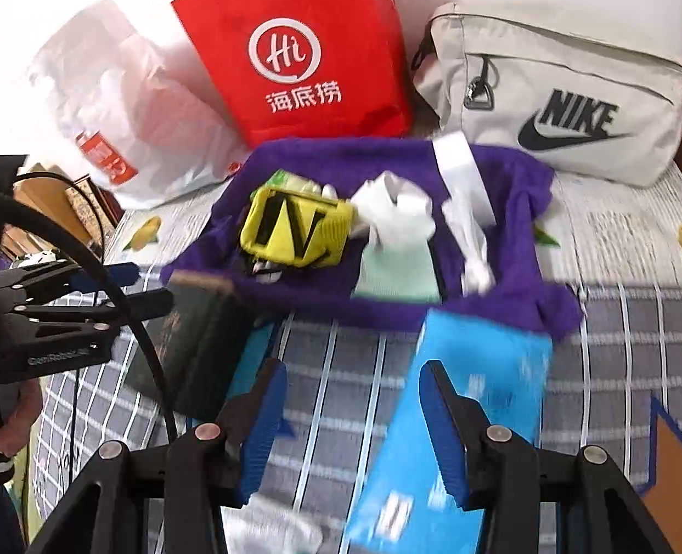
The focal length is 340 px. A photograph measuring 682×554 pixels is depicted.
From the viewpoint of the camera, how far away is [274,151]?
417mm

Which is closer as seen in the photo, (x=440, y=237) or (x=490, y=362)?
(x=490, y=362)

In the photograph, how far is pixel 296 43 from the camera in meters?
0.30

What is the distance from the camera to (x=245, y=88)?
364 mm

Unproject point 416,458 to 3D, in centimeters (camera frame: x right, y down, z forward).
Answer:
(4.2, 10.2, 16.6)

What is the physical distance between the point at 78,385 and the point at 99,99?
367 mm

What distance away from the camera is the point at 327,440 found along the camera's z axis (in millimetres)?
241

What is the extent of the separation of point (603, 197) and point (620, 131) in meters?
0.08

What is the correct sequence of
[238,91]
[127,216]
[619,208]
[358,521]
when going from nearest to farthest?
[358,521] < [619,208] < [238,91] < [127,216]

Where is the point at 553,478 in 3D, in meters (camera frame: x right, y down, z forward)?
(0.051, 0.049, 0.059)

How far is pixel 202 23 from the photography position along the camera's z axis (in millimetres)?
285

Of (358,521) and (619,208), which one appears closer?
(358,521)

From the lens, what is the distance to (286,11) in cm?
26.9

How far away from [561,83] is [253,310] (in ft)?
1.26

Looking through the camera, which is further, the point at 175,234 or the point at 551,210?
the point at 175,234

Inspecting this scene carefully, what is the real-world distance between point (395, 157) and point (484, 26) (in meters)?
0.19

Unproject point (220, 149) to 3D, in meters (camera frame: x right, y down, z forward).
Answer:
(-0.175, -0.183, 0.441)

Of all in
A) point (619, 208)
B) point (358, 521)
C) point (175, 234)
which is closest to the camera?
point (358, 521)

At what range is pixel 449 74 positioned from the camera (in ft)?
1.04

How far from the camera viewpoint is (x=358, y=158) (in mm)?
384

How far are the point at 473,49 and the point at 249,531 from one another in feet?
1.63

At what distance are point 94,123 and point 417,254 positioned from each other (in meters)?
0.42

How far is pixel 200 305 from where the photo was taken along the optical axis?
0.27m
